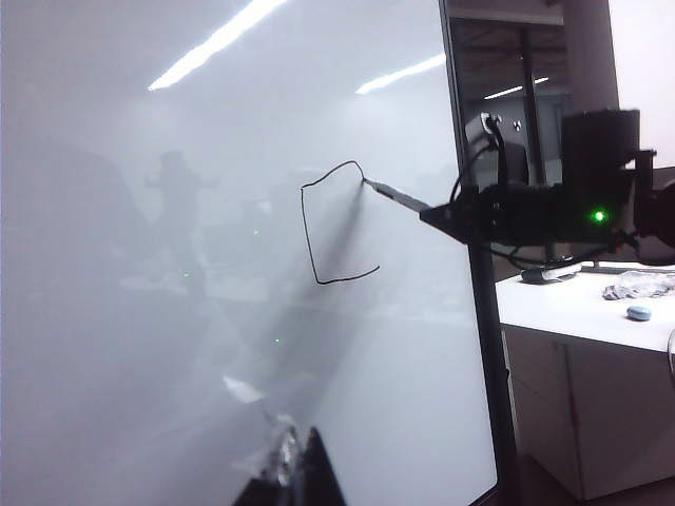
the point at (209, 480) distance to camera	48.4 centimetres.
the point at (108, 329) distance from the point at (266, 187)	20.5 centimetres.
the point at (108, 329) camera depth	41.4 centimetres.
the point at (266, 187) or the point at (394, 328) farther away	The point at (394, 328).
camera depth of the point at (60, 95)	38.3 centimetres.
d(the point at (137, 393), the point at (209, 480))	12.4 centimetres.
